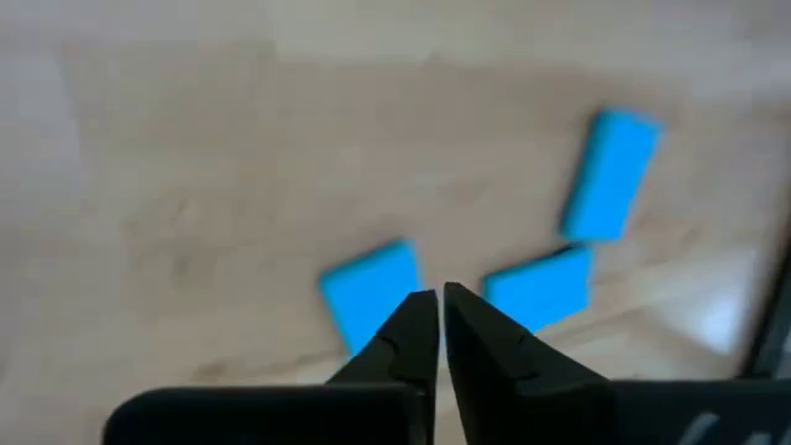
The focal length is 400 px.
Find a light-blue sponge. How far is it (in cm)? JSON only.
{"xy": [624, 134], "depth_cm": 32.3}
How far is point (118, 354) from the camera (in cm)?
21.6
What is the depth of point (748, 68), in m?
0.403
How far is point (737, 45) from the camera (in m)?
0.383
